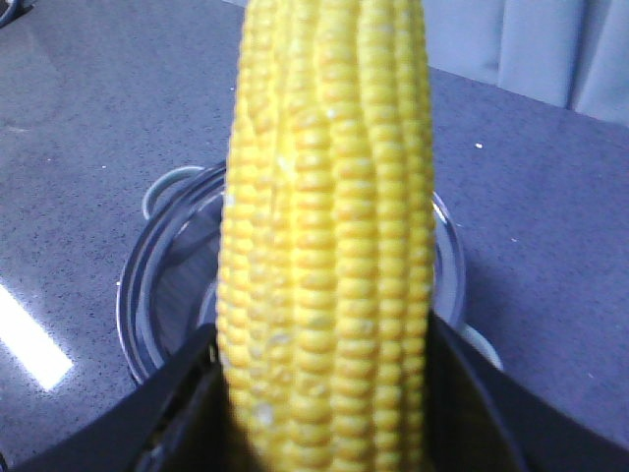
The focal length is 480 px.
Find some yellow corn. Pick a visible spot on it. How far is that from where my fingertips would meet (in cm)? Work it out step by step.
Where the fingertips would meet: at (323, 357), depth ≈ 11.7 cm
Yellow corn: at (329, 197), depth ≈ 9.3 cm
Ahead = object depth - fingertip depth = 9.3 - 11.7 = -2.4 cm
Right of the fingertips ≈ 0.1 cm
Down from the fingertips ≈ -3.7 cm
Total distance = √(ahead² + right² + down²) = √((-2.4)² + 0.1² + (-3.7)²) = 4.4 cm
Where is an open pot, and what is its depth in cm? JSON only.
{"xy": [158, 285], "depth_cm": 35.9}
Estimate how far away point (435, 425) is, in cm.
7.1
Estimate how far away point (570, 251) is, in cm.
45.9
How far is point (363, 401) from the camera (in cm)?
9.1
